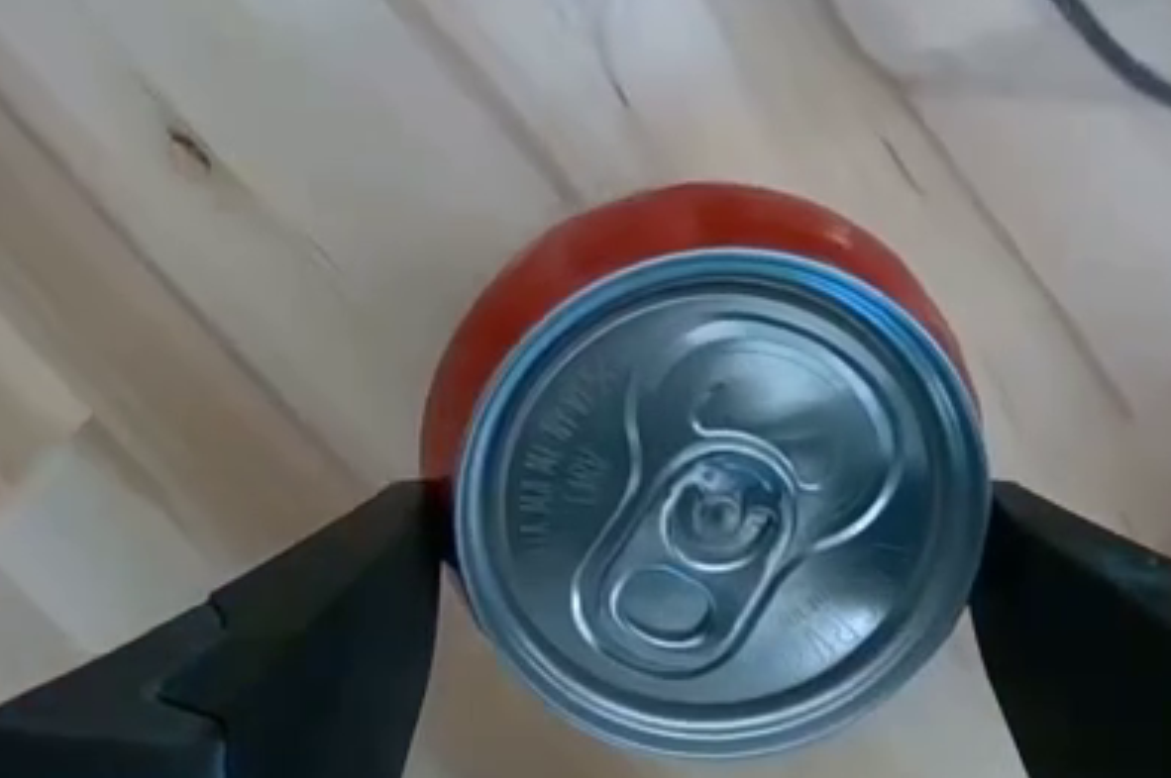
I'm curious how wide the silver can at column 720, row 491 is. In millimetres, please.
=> 53 millimetres
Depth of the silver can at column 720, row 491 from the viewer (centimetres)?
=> 9.5 centimetres, roughly.
